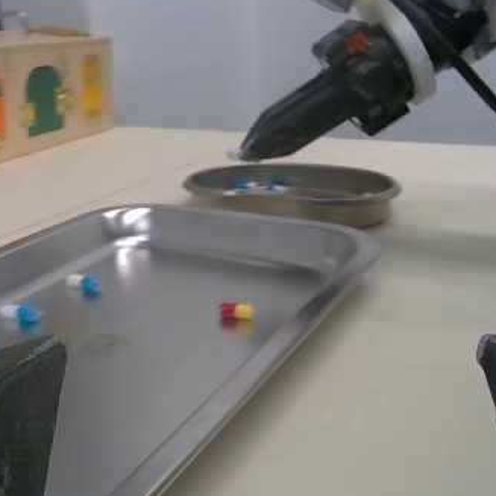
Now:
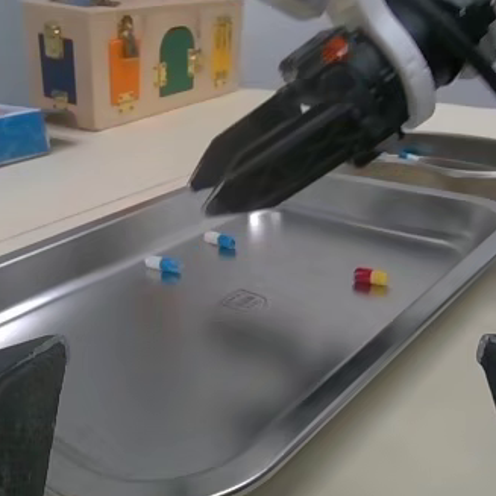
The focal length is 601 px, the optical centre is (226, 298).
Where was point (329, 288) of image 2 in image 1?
[196, 325]
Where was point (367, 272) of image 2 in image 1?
[232, 306]
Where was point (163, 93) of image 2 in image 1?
[32, 133]
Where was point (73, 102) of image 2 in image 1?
out of view
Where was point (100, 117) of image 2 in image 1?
out of view
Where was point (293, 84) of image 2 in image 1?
moved
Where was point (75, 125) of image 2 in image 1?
out of view
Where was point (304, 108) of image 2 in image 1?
moved
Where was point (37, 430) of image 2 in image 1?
on the gripper
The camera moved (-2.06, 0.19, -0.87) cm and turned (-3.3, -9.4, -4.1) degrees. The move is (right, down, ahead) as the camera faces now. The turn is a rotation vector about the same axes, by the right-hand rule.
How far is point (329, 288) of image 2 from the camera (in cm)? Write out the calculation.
Same point in image 1: (196, 325)
Lens distortion: small
With the camera's turn undone = (196, 325) rotated by (3.3, 9.4, 4.1) degrees = (294, 292)
Disparity in x = 294 - 329 = -35 px
Pixels from centre = 294 - 226 = 68 px
Depth = (focal length * move right - pixels from centre * move ahead) / disparity = (601 * (-2.06) - 68 * (-0.87)) / (-35) = (-1238.06 - (-59.16)) / (-35) = -1178.9 / (-35) = 33.7 cm
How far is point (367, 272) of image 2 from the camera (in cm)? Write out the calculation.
Same point in image 1: (232, 306)
Lens distortion: small
With the camera's turn undone = (232, 306) rotated by (3.3, 9.4, 4.1) degrees = (332, 275)
Disparity in x = 332 - 367 = -35 px
Pixels from centre = 332 - 226 = 106 px
Depth = (focal length * move right - pixels from centre * move ahead) / disparity = (601 * (-2.06) - 106 * (-0.87)) / (-35) = (-1238.06 - (-92.22)) / (-35) = -1145.84 / (-35) = 32.7 cm
